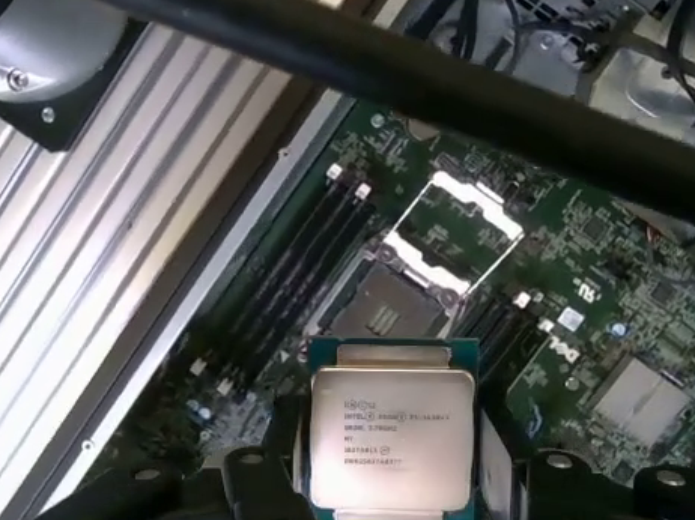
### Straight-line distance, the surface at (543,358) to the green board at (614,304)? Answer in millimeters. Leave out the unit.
55

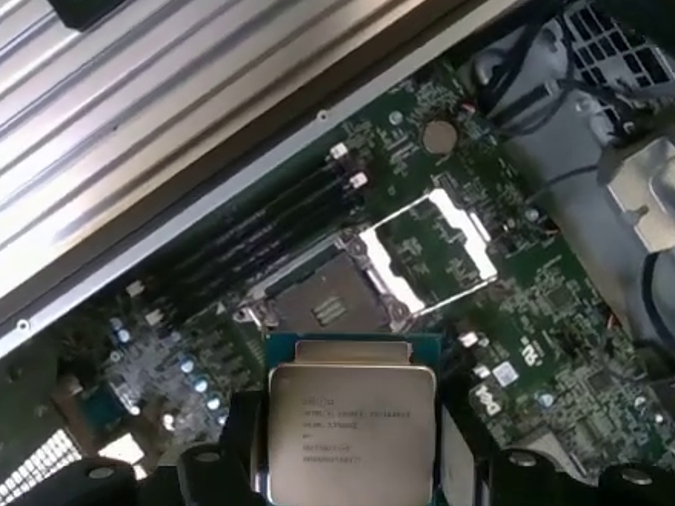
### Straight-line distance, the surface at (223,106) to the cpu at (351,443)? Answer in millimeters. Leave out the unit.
278

